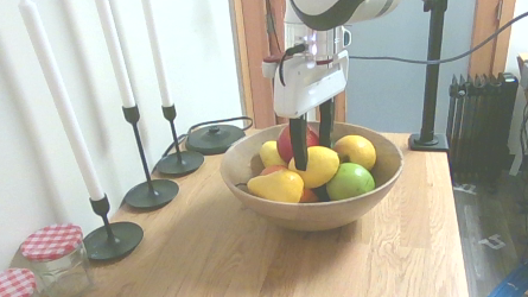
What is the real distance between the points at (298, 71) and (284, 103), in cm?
4.9
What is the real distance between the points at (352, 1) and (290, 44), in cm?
17.6
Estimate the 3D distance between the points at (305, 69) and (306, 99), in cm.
4.4
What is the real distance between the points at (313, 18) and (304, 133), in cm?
20.3
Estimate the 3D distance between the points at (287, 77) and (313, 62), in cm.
6.4
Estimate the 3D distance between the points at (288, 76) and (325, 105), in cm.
15.4
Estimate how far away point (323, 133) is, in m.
0.81
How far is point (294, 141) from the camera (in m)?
0.73
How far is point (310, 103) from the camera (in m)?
0.70
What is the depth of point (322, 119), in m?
0.80
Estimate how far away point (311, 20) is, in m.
0.56
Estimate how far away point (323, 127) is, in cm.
80.9
